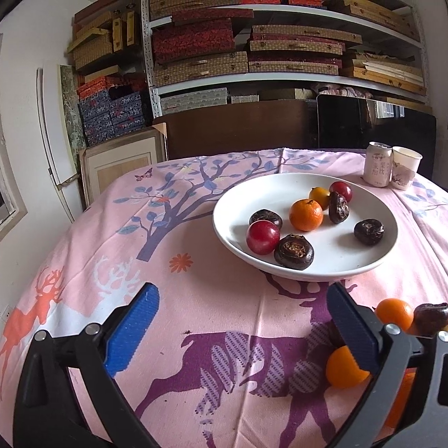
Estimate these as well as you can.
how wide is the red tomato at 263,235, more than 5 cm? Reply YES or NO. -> NO
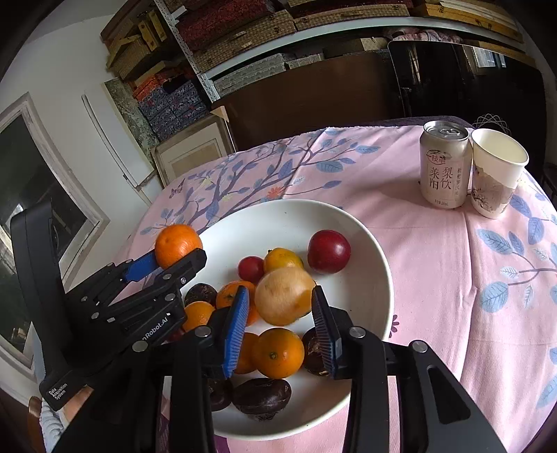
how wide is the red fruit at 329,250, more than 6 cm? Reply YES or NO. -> NO
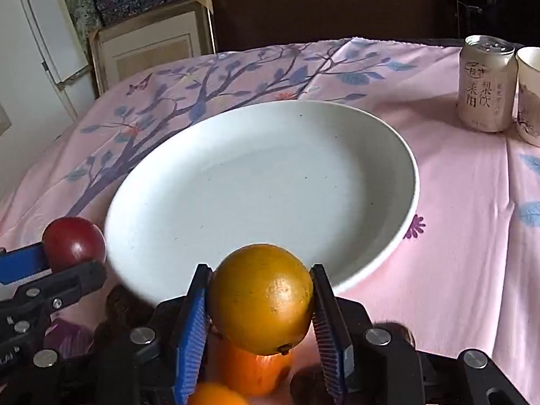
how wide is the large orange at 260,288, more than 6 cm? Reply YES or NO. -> NO
